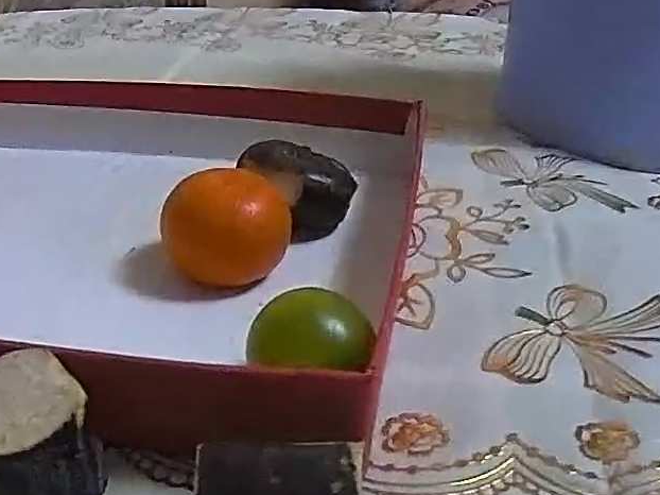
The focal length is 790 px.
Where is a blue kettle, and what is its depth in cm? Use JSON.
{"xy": [646, 35], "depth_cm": 34.5}
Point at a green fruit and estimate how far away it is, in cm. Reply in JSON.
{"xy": [310, 327], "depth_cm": 19.8}
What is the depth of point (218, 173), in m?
0.26
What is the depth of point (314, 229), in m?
0.29
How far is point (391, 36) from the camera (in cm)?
56.6
